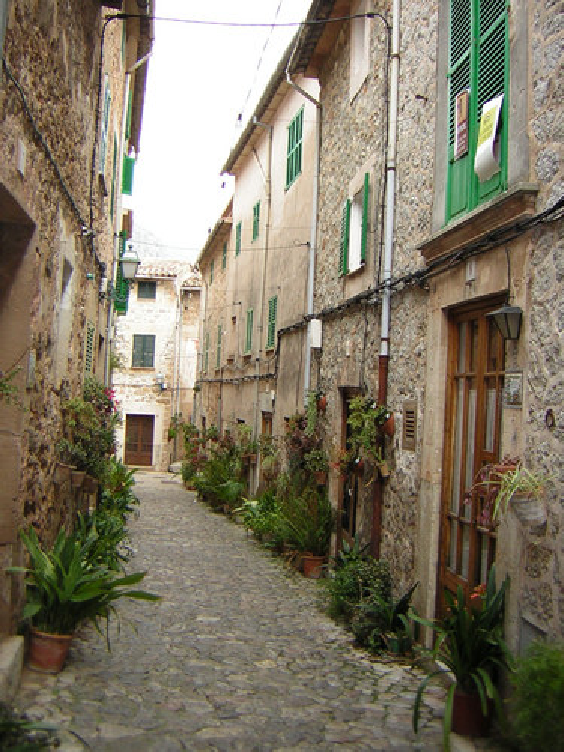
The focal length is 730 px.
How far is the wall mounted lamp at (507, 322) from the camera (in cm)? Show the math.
Edge pixels: (505, 304), (505, 340)
Physical size ≈ 21.7 cm
Size in pixels = 340 - 304 = 36 px
Distance = focal length · physical size / size in pixels = 730 · 21.7 / 36 = 440.0 cm
